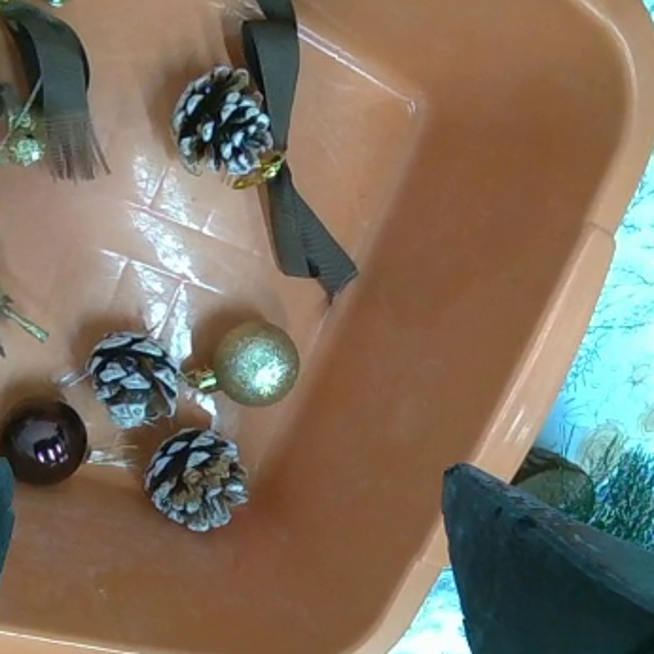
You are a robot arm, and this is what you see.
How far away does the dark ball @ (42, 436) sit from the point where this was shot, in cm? 29.7 cm
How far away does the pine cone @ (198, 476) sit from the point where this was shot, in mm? 324 mm
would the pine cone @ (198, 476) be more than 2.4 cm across yes
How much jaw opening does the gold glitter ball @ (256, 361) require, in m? 0.039 m
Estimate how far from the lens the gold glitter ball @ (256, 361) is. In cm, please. 32.8 cm
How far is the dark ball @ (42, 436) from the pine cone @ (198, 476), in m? 0.070 m
